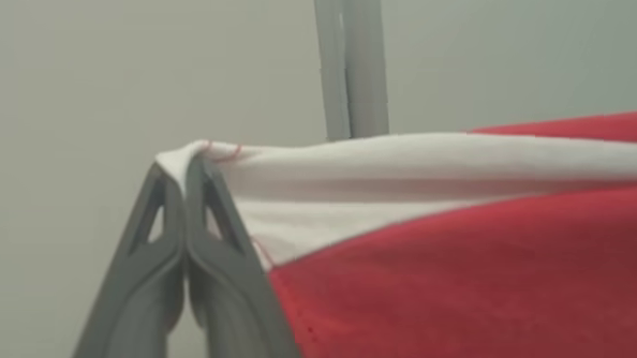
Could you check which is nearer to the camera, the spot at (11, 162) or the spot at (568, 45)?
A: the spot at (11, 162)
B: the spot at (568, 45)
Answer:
A
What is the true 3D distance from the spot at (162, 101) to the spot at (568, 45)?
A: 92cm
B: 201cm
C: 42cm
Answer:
C
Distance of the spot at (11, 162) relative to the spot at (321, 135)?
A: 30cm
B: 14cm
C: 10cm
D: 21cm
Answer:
A
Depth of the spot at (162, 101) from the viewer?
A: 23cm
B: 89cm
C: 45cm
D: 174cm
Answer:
C
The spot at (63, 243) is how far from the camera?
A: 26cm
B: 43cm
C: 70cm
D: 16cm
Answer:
B
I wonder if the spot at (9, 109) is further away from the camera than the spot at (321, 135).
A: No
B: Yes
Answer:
A
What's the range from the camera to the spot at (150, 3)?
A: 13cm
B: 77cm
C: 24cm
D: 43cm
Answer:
D
